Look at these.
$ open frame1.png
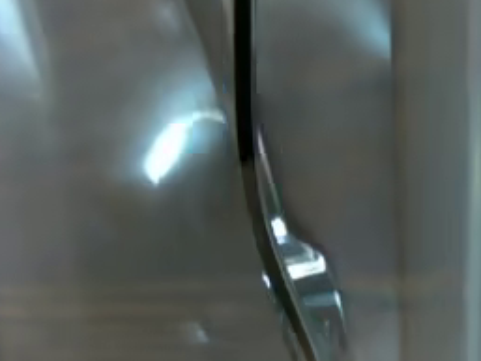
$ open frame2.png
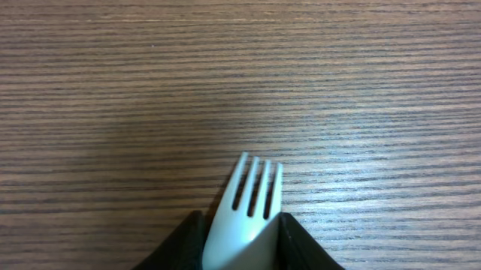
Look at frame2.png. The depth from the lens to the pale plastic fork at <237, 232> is 93 mm.
